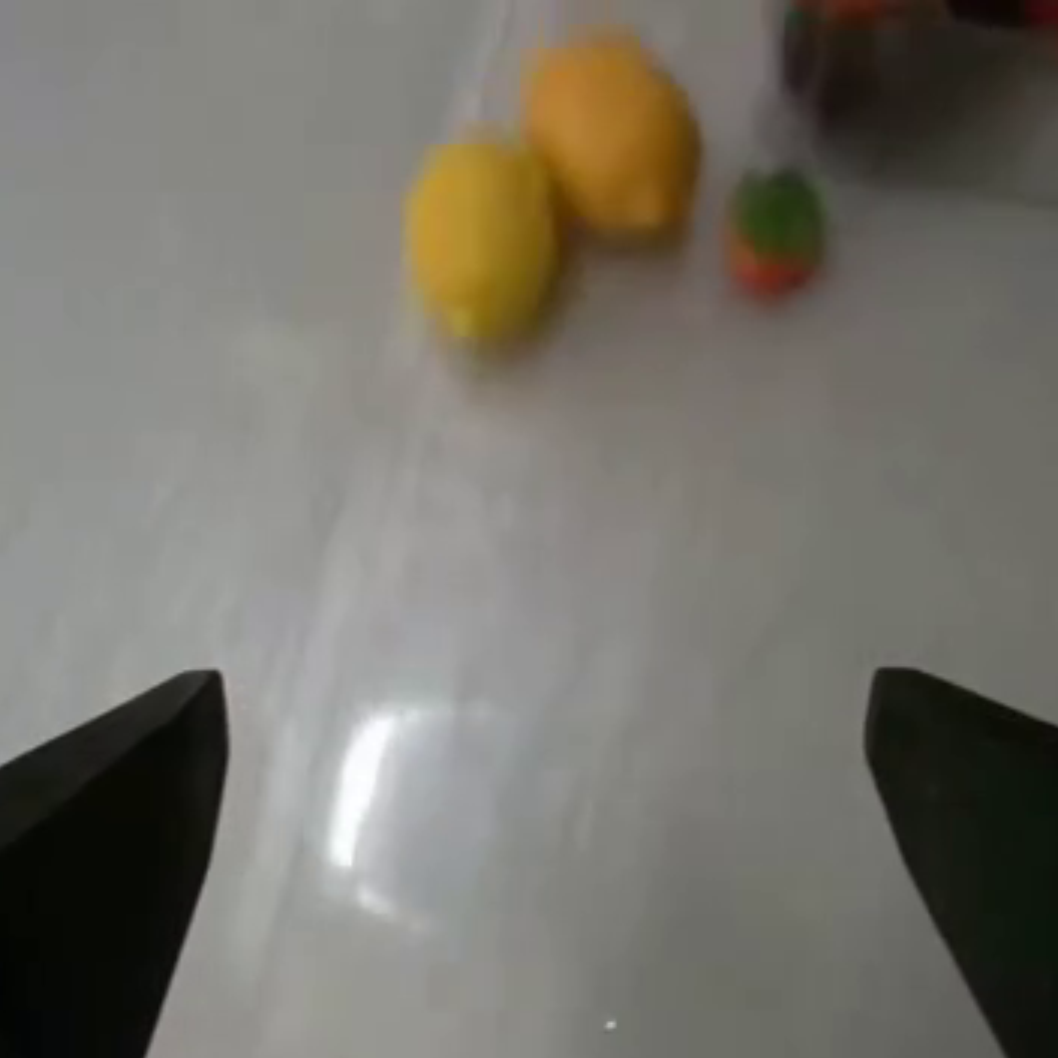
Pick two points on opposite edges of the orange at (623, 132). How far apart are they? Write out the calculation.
True size ~ 4.4 cm
Edge pixels: (554, 174), (686, 96)
Apparent size = sqrt((686 - 554)**2 + (174 - 96)**2) = 153 px
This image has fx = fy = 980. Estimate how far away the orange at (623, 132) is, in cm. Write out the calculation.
Depth = focal length * true size / apparent size = 980 * 4.4 / 153 = 28.2 cm
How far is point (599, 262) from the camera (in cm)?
32.8
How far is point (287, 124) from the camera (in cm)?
36.4
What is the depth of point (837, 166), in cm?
32.4
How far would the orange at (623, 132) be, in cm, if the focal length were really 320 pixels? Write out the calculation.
Depth = focal length * true size / apparent size = 320 * 4.4 / 153 = 9.2 cm
